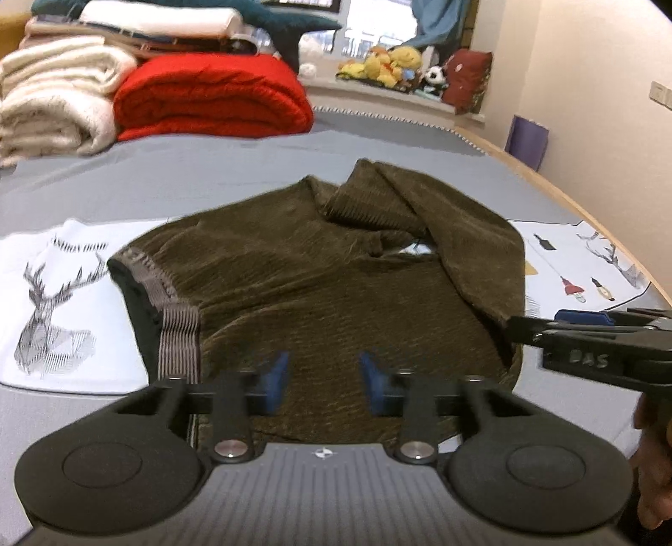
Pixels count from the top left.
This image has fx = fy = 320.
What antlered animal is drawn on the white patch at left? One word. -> Deer
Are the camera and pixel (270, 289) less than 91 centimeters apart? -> yes
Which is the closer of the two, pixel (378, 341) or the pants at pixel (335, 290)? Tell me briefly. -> Pretty sure it's pixel (378, 341).
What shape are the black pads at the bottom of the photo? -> They are rounded, almost like discs.
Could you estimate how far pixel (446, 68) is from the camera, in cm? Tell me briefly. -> Maybe 147.8 centimeters.
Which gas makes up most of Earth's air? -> Nitrogen
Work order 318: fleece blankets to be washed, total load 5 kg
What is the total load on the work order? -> 5 kg
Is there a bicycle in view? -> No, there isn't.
